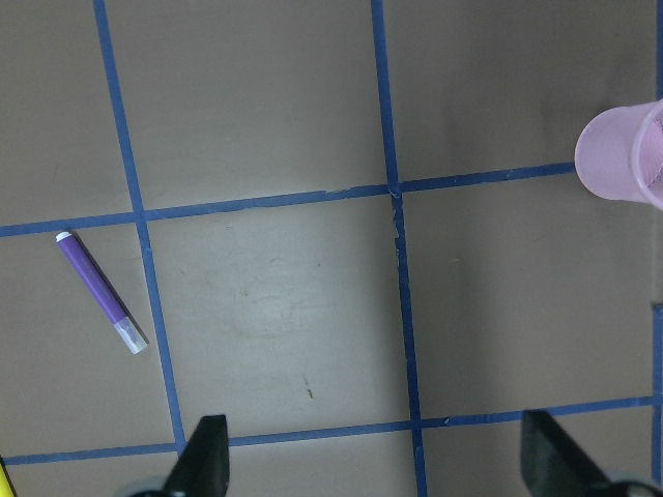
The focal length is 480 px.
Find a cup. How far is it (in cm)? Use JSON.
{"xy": [620, 145], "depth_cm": 35.6}
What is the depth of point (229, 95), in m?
0.43
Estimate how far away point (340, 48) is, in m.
0.42
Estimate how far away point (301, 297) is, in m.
0.47
